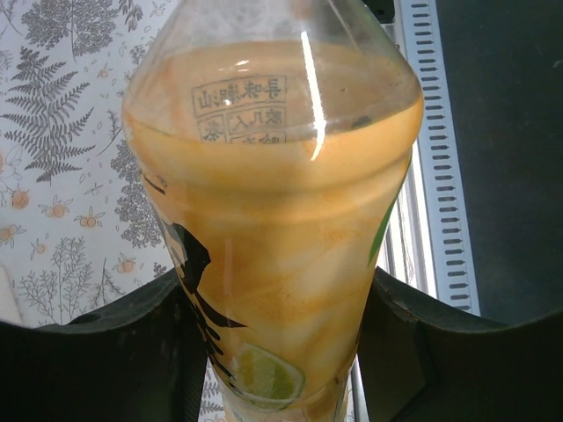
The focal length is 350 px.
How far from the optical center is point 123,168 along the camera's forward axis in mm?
363

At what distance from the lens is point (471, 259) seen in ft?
1.143

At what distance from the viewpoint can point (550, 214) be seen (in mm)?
353

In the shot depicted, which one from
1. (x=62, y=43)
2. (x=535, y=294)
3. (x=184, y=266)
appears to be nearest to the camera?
(x=184, y=266)

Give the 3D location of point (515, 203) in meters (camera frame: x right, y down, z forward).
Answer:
(0.247, -0.009, 0.355)

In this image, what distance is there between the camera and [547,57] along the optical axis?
1.229 ft

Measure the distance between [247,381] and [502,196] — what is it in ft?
1.186

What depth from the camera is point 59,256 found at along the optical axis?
0.352 m

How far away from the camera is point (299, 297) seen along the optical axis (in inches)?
2.76

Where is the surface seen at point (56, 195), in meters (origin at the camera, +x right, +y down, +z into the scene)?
(-0.233, -0.017, 0.360)

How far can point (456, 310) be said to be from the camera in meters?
0.081

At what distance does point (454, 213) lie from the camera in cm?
35.5

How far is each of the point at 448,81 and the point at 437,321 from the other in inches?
14.69

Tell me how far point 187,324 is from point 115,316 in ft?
0.094

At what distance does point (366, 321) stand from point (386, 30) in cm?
37.3

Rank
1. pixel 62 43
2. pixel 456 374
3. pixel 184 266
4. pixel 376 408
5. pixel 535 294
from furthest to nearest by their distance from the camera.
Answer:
pixel 62 43, pixel 535 294, pixel 376 408, pixel 184 266, pixel 456 374

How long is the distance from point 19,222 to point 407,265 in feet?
1.326

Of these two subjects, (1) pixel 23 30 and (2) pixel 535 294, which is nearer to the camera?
(2) pixel 535 294

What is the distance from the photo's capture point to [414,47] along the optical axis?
37.8 cm

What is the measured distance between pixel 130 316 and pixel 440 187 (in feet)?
1.156

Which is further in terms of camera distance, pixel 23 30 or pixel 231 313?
pixel 23 30

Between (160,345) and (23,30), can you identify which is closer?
(160,345)

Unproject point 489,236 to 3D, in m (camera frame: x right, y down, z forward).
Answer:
(0.217, 0.026, 0.351)
